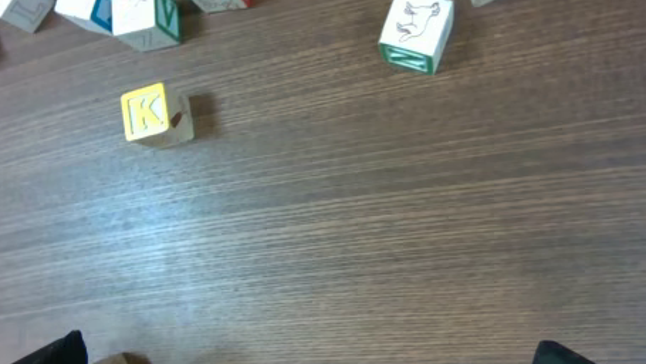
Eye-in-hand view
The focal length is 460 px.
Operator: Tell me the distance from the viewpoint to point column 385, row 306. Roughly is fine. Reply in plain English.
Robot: Seen from the camera, point column 385, row 306 lies at a depth of 25cm.
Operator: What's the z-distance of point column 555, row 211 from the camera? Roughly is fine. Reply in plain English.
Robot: Point column 555, row 211 appears at a camera distance of 24cm.
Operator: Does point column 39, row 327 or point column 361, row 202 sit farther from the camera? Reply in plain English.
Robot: When point column 39, row 327 and point column 361, row 202 are compared by camera distance, the farther is point column 39, row 327.
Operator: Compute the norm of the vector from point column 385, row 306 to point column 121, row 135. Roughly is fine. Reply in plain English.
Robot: The distance of point column 385, row 306 from point column 121, row 135 is about 20cm.
